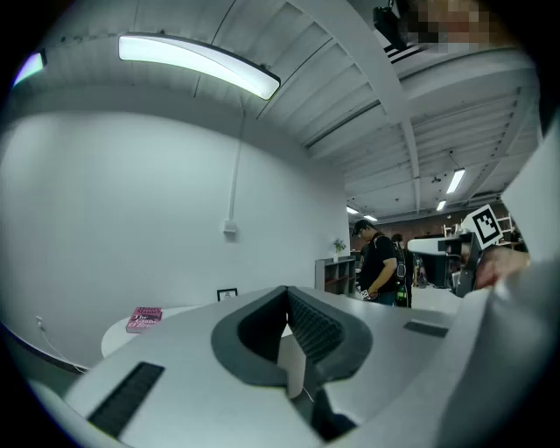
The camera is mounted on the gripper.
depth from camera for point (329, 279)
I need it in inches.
around 60.1 in
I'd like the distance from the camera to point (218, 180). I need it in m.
around 0.975 m
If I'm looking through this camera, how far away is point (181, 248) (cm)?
around 75.9 cm
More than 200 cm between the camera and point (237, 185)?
no
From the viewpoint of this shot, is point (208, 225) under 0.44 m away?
no
